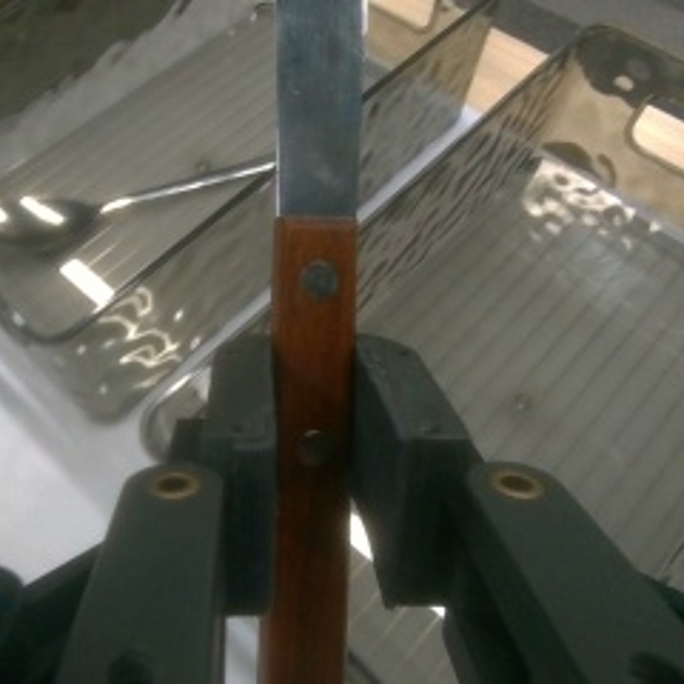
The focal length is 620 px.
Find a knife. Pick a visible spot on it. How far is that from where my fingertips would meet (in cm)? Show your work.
Where the fingertips would meet: pixel (304, 378), depth ≈ 11.2 cm
Knife: pixel (309, 394), depth ≈ 8.8 cm
Ahead = object depth − fingertip depth = 8.8 − 11.2 = -2.4 cm
Right of the fingertips ≈ -0.1 cm
Down from the fingertips ≈ 0.1 cm
Straight-line distance = √(ahead² + right² + down²) = √((-2.4)² + (-0.1)² + 0.1²) = 2.4 cm
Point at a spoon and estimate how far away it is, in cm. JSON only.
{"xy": [32, 220], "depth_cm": 28.7}
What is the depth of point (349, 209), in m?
0.09
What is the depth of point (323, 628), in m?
0.09
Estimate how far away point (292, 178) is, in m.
0.09
